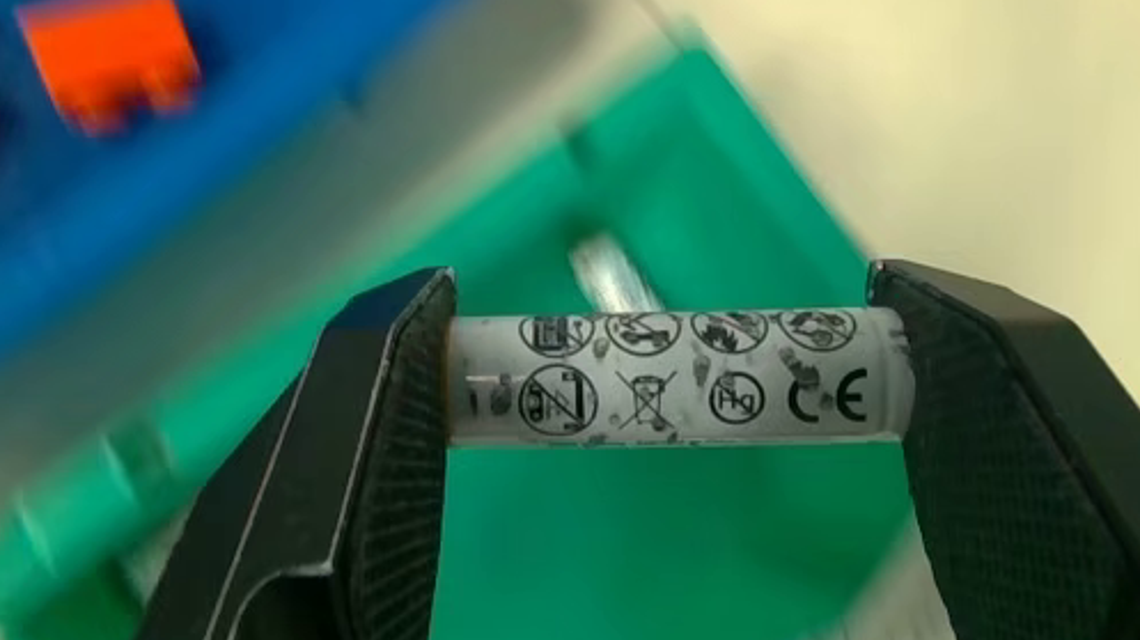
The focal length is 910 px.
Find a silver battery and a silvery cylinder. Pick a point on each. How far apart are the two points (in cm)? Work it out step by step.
Silver battery: pixel (675, 372), depth ≈ 9.3 cm
Silvery cylinder: pixel (606, 274), depth ≈ 21.9 cm
Difference in the image plane ≈ 0.4 cm
Depth difference = 21.9 − 9.3 = 12.6 cm
Distance = √(difference in the image plane² + depth difference²) = √(0.4² + 12.6²) = 12.6 cm
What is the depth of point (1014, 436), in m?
0.069
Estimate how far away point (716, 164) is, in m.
0.187
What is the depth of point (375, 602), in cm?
6.4
